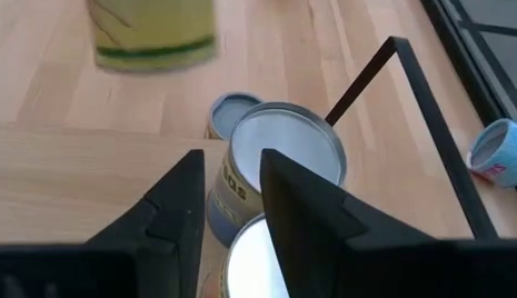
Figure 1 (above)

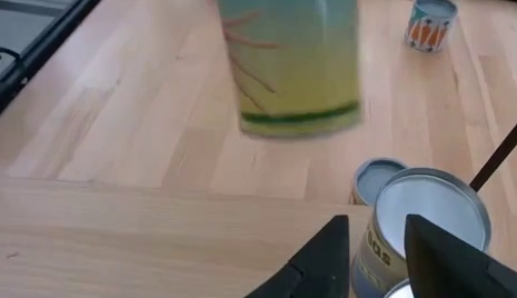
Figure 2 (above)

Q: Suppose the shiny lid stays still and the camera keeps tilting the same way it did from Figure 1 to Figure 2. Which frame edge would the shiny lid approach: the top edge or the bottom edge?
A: The bottom edge
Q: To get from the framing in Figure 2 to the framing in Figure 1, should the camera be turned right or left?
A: Right
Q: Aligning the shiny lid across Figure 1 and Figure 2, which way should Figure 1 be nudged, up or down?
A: Down
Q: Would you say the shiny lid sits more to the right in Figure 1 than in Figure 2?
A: No
